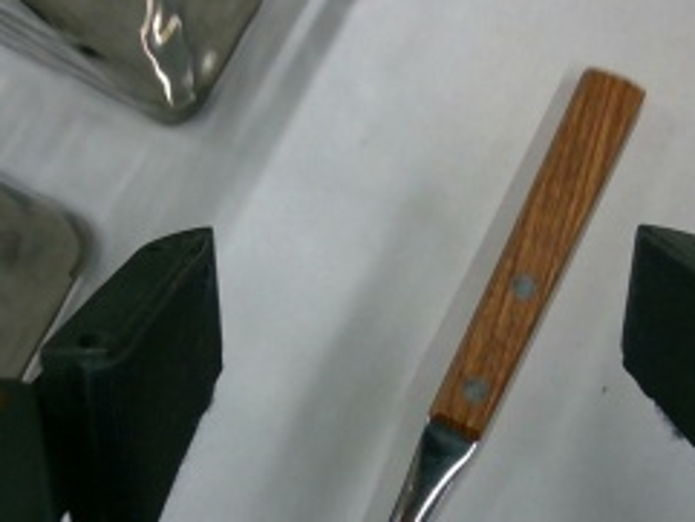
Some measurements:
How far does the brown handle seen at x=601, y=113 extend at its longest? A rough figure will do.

I'd guess 0.09 m.

